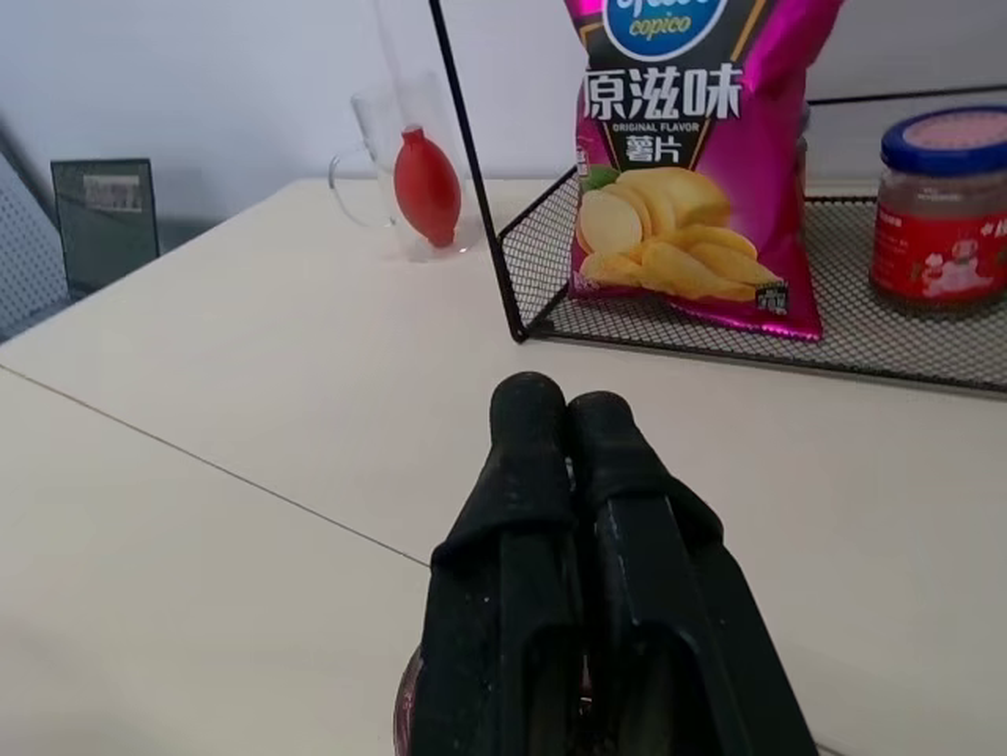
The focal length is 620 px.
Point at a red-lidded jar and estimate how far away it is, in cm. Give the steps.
Position in the image: (944, 207)
Opposite edges: (938, 111), (938, 303)
Apparent size = 303 - 111 = 192 px
Real size: about 8.8 cm
Distance from the camera = focal length * real size / apparent size = 620 * 8.8 / 192 = 28.4 cm
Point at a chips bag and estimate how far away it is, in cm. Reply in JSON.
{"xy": [693, 158], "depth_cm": 26.8}
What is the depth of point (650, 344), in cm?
32.2
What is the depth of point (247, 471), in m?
0.32
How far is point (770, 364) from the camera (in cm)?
29.7
